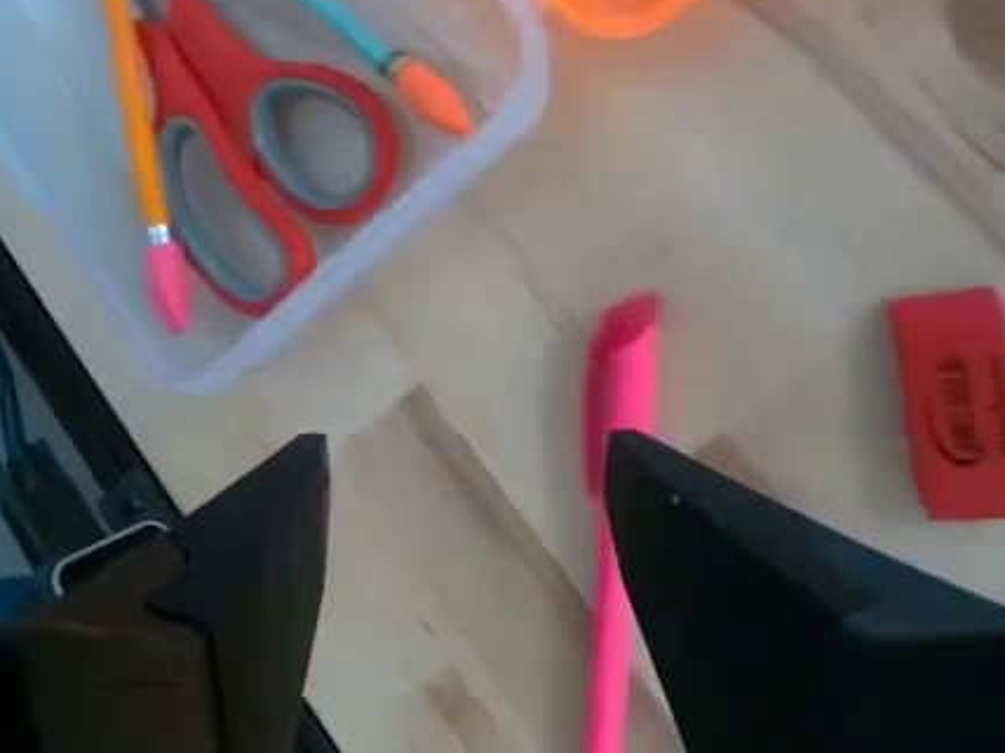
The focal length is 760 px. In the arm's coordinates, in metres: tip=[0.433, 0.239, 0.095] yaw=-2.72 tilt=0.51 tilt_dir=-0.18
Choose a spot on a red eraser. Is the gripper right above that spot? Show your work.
Red eraser: pixel (952, 406)
Going straight down, the gripper lands at: (600, 378)
Gap right in the picture ≈ 0.077 m
Gap up in the picture ≈ -0.002 m
Picture right, in the arm's axes = (cos(yaw), sin(yaw)) = (cos(-2.72), sin(-2.72)) = (-0.912, -0.409)
Picture up, in the arm's axes = (-sin(yaw), cos(yaw)) = (0.409, -0.912)
Move = gap right × picture right + gap up × picture up = 0.077 × (-0.912, -0.409) + (-0.002) × (0.409, -0.912) = (-0.071, -0.030) m
Goal = tip + move = (0.433, 0.239) + (-0.071, -0.030) = (0.362, 0.209) m
Length of the move = √((-0.071)² + (-0.030)²) = 0.077 m
Lined up (within 0.02 m)? 0.077 ≥ 0.02, so no
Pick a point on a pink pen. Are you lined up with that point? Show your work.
Pink pen: pixel (609, 641)
Going straight down, the gripper lands at: (600, 378)
Gap right in the picture ≈ 0.005 m
Gap up in the picture ≈ -0.070 m
Picture right, in the arm's axes = (cos(yaw), sin(yaw)) = (cos(-2.72), sin(-2.72)) = (-0.912, -0.409)
Picture up, in the arm's axes = (-sin(yaw), cos(yaw)) = (0.409, -0.912)
Move = gap right × picture right + gap up × picture up = 0.005 × (-0.912, -0.409) + (-0.070) × (0.409, -0.912) = (-0.033, 0.062) m
Goal = tip + move = (0.433, 0.239) + (-0.033, 0.062) = (0.400, 0.301) m
Length of the move = √((-0.033)² + 0.062²) = 0.070 m
Lined up (within 0.02 m)? 0.070 ≥ 0.02, so no
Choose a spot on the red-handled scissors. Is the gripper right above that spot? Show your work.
Red-handled scissors: pixel (240, 120)
Going straight down, the gripper lands at: (600, 378)
Gap right in the picture ≈ -0.102 m
Gap up in the picture ≈ 0.071 m
Picture right, in the arm's axes = (cos(yaw), sin(yaw)) = (cos(-2.72), sin(-2.72)) = (-0.912, -0.409)
Picture up, in the arm's axes = (-sin(yaw), cos(yaw)) = (0.409, -0.912)
Move = gap right × picture right + gap up × picture up = -0.102 × (-0.912, -0.409) + 0.071 × (0.409, -0.912) = (0.122, -0.023) m
Goal = tip + move = (0.433, 0.239) + (0.122, -0.023) = (0.555, 0.216) m
Length of the move = √(0.122² + (-0.023)²) = 0.124 m
Lined up (within 0.02 m)? 0.124 ≥ 0.02, so no
